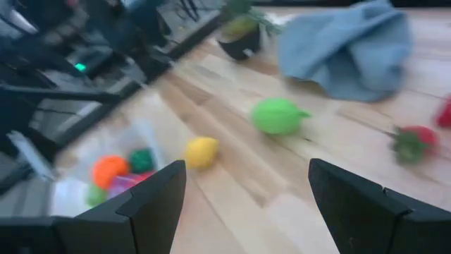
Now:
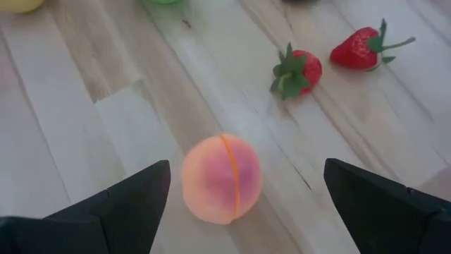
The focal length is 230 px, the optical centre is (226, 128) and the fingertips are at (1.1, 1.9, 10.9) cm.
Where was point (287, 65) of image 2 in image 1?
[402, 140]
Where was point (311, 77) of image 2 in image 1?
[429, 142]
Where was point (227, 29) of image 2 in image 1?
[338, 133]
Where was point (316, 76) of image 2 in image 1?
[433, 139]
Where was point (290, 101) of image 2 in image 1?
[421, 166]
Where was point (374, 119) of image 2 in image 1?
out of view
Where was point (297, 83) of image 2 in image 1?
[420, 148]
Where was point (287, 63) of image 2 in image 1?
[402, 137]
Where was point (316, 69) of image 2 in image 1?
[430, 134]
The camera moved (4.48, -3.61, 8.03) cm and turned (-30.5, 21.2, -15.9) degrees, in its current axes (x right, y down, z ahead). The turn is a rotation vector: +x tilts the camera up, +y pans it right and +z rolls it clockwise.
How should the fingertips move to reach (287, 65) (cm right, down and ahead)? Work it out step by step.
Same point in image 1: (402, 140)
Lens distortion: small, but the shift is too small to rely on once the turn is undone
Estimated depth ≈ 16.9 cm
Right of the camera = (x - centre x) * depth / focal length = (287 - 226) * 16.9 / 230 = 4.5 cm
Down from the camera = (y - centre y) * depth / focal length = (65 - 128) * 16.9 / 230 = -4.6 cm
Offset = (right, down, depth) - fingertips = (4.5, -4.6, 16.9) - (1.1, 1.9, 10.9) = (3.4, -6.5, 6.0) cm
If I closed now, would that point be between the fingertips? no
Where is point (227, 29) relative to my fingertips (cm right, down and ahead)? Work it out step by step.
Same point in image 1: (338, 133)
Lens distortion: small
With the camera's turn undone = (338, 133) rotated by (30.5, -21.2, 15.9) degrees = (263, 27)
Disparity in x = 263 - 227 = 36 px
Pixels from centre = 263 - 226 = 37 px
Depth = (focal length * move right - pixels from centre * move ahead) / disparity = (230 * 4.48 - 37 * 8.03) / 36 = (1030.4 - 297.11) / 36 = 733.29 / 36 = 20.4 cm
Right of the camera ≈ 0.2 cm
Down from the camera ≈ -8.9 cm
Offset = (right, down, depth) - fingertips = (0.2, -8.9, 20.4) - (1.1, 1.9, 10.9) = (-0.9, -10.8, 9.5) cm
If I closed now, would that point be between the fingertips? no
